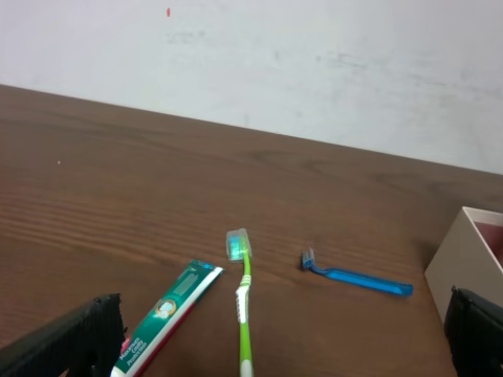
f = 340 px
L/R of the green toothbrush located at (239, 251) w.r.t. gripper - left
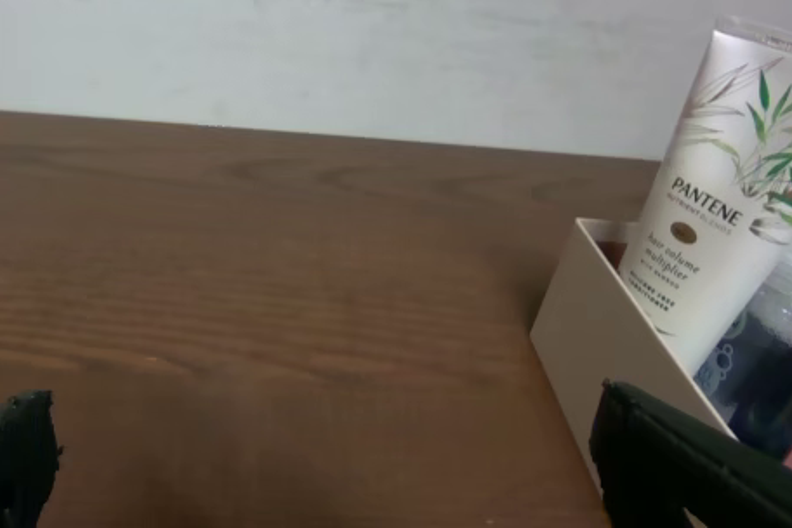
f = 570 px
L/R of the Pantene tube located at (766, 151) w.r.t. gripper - right
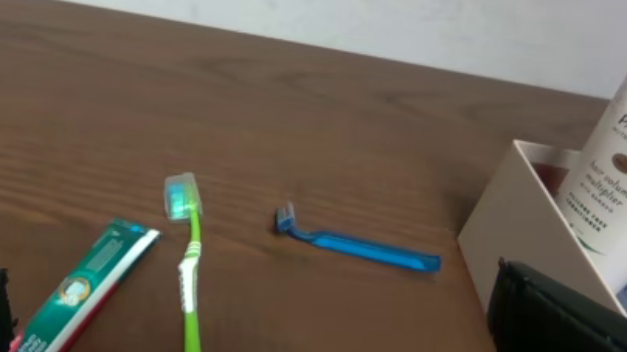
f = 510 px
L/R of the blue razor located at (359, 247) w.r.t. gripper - right
